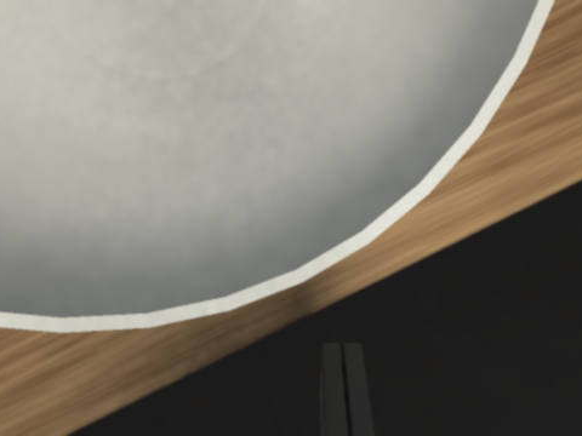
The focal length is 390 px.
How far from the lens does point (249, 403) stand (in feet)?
1.513

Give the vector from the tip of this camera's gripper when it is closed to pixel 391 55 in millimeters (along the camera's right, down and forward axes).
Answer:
(14, -87, -2)

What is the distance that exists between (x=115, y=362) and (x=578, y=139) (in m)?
0.200

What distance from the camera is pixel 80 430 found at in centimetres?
57.8

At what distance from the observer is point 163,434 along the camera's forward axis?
48.3 centimetres

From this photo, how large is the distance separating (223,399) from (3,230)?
1.501 feet

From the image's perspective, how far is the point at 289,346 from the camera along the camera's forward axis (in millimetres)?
533

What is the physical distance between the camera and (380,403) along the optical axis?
14.67 inches

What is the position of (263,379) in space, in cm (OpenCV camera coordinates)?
(-3.4, 20.3, 49.1)

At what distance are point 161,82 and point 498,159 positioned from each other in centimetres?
12.6

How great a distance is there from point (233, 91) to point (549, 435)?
1.059 ft

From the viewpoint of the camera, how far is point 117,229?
10.3cm

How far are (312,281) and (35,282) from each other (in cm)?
9.2

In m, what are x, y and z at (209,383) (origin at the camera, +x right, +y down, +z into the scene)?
(-0.111, 0.227, 0.540)

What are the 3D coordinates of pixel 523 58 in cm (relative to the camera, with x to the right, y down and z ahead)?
(4.5, -3.1, 7.4)

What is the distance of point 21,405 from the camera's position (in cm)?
14.9

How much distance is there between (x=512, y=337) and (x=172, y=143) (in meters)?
0.382

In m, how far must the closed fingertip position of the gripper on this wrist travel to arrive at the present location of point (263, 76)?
0.092

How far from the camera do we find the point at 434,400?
0.348 metres

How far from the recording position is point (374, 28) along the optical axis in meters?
0.111
